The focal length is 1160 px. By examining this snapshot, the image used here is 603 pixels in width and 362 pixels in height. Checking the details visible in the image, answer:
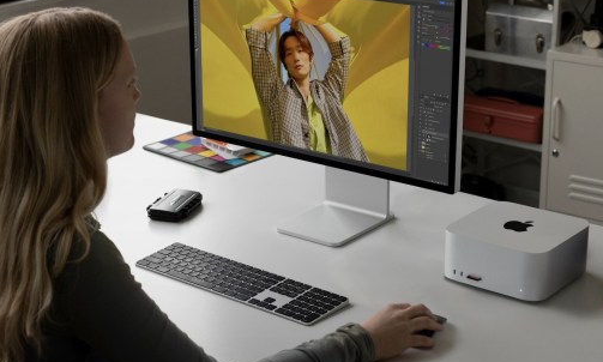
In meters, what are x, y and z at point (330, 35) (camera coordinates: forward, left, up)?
(2.11, -0.05, 0.26)

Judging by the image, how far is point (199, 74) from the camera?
2367mm

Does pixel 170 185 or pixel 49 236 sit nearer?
pixel 49 236

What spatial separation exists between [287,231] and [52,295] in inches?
30.3

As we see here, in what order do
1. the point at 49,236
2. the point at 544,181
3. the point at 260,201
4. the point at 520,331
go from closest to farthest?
the point at 49,236, the point at 520,331, the point at 260,201, the point at 544,181

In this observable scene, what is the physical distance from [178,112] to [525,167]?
1377 mm

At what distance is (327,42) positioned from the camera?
83.4 inches

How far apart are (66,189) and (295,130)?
0.77m

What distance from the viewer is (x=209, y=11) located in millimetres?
2299

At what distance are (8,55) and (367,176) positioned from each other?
2.99 ft

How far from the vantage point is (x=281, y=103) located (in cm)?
223

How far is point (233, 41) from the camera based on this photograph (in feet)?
7.45

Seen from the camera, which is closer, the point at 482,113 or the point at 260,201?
the point at 260,201

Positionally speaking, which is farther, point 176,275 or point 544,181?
point 544,181

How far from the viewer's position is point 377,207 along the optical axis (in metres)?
2.28

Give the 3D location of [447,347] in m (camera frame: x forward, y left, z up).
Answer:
(1.81, -0.23, -0.26)

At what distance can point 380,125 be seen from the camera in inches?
83.0

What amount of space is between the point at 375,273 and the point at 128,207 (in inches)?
23.6

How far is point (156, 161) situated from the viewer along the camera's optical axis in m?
2.65

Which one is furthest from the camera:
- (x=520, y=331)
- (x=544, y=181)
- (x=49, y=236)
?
(x=544, y=181)

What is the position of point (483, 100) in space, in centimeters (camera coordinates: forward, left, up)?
(410, -64, 28)

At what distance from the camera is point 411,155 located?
209 cm

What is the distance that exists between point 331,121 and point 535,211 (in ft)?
1.33
